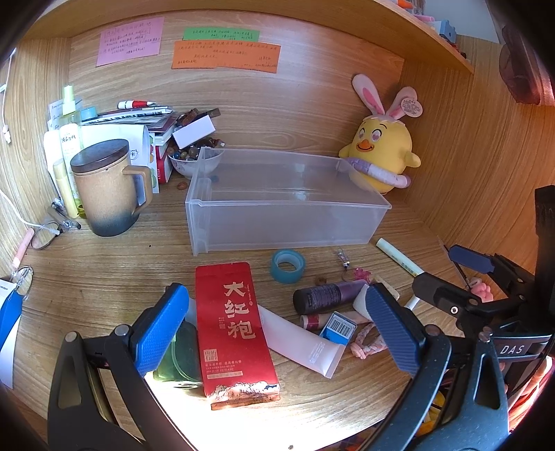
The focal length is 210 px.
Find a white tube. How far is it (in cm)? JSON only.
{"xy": [290, 340], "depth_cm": 16.3}
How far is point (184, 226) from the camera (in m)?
0.278
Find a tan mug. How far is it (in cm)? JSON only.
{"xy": [103, 169], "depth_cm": 17.6}
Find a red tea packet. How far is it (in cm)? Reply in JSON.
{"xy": [236, 360], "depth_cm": 13.3}
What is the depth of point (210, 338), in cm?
14.5
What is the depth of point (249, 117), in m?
0.399
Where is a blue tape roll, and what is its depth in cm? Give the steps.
Position in the image: (286, 256)
Opposite edges: (271, 262), (303, 271)
Apparent span = sqrt((303 - 271)^2 + (271 - 262)^2) = 33 px
Actual span: about 3.7 cm
Distance from the camera = focal length * actual span / apparent span = 210 * 3.7 / 33 = 23.5 cm
